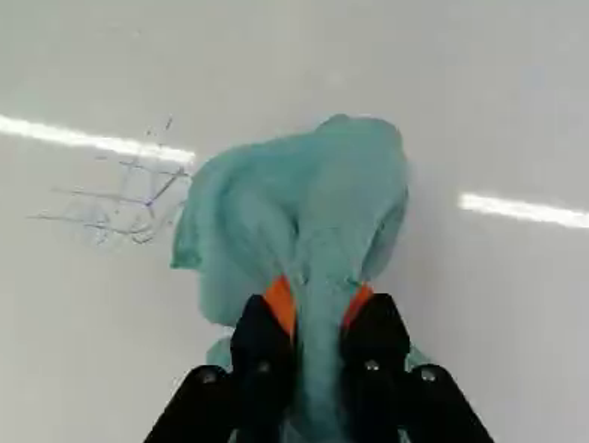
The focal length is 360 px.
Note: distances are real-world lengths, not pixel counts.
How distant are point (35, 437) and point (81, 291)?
98 mm

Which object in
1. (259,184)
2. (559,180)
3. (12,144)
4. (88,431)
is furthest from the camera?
(12,144)

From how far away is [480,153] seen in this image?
0.928ft

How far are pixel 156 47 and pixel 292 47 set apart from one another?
12.5 centimetres

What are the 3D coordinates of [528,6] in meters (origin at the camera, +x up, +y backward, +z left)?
(0.204, -0.322, -0.222)

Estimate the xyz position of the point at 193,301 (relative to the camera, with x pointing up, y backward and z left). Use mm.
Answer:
(-58, -263, 73)

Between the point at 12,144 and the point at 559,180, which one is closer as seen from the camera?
the point at 559,180

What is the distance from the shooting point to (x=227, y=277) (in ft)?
0.553

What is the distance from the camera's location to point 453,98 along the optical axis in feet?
0.982

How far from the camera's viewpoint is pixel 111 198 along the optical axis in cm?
29.1

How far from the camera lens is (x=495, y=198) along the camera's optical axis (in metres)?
0.271

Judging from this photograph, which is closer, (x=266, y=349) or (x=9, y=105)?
(x=266, y=349)

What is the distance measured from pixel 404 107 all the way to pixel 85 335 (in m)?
0.304

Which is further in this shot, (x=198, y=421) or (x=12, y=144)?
(x=12, y=144)

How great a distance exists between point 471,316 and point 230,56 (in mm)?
295

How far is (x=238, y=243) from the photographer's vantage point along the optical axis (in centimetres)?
16.7

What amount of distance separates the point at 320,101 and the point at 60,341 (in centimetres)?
27.1

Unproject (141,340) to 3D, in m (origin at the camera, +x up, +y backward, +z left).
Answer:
(-0.084, -0.257, 0.108)

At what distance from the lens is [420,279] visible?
25.7cm

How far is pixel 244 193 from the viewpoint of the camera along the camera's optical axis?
166 mm

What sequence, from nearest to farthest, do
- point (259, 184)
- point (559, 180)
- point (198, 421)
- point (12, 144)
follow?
point (198, 421) → point (259, 184) → point (559, 180) → point (12, 144)

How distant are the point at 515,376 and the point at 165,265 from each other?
0.855 ft

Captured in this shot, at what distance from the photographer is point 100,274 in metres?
0.274
